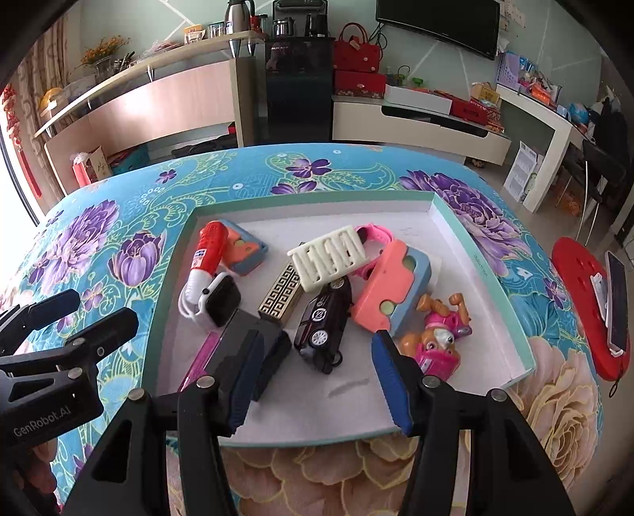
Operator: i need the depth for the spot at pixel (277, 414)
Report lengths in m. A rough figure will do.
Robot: Approximately 0.14 metres.
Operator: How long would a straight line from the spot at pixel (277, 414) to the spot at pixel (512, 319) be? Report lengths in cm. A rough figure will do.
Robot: Approximately 20 centimetres.
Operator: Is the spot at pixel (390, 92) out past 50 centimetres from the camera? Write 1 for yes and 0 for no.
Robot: 1
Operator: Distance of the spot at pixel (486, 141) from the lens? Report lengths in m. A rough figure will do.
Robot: Approximately 1.16 metres.
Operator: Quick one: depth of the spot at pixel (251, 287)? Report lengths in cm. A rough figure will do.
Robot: Approximately 21 centimetres.
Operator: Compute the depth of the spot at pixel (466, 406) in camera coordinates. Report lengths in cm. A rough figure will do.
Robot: Approximately 6 centimetres.
